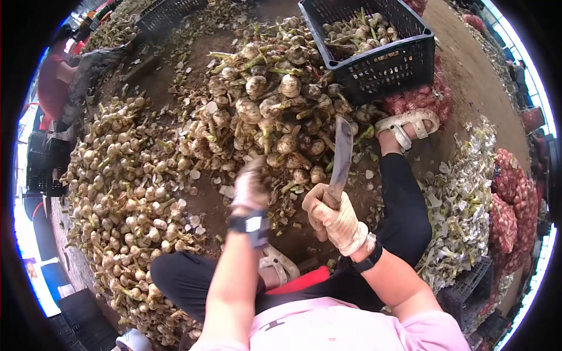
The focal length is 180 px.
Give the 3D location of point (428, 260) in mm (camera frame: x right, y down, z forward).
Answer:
(642, 351, 571)

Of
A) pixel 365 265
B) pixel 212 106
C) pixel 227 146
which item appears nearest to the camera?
pixel 365 265

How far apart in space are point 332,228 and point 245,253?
0.500 feet

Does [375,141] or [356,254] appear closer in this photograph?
[356,254]

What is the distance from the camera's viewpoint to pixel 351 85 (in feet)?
1.382

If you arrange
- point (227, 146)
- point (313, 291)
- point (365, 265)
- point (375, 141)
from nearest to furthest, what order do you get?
point (365, 265), point (313, 291), point (227, 146), point (375, 141)

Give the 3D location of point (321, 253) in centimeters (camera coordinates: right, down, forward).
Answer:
(12.7, 25.9, 62.0)

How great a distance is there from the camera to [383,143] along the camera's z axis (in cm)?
53.2

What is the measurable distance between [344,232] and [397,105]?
18.90 inches

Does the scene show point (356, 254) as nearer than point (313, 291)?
Yes

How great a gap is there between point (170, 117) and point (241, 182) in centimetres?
58.4

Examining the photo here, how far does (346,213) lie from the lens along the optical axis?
0.259m

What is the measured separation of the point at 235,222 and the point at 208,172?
14.66 inches

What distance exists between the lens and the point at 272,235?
0.610 m

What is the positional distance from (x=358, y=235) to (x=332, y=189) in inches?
3.46

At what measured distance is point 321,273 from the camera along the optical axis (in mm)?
464

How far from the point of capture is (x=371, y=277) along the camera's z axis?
267 millimetres

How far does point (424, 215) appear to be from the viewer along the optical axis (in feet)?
1.085

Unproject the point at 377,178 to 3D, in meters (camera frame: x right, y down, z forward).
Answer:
(0.332, -0.017, 0.607)

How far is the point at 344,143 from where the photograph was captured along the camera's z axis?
0.201 m

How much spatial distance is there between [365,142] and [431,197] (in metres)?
0.360

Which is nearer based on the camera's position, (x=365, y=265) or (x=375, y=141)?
(x=365, y=265)

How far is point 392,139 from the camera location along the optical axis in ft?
1.637
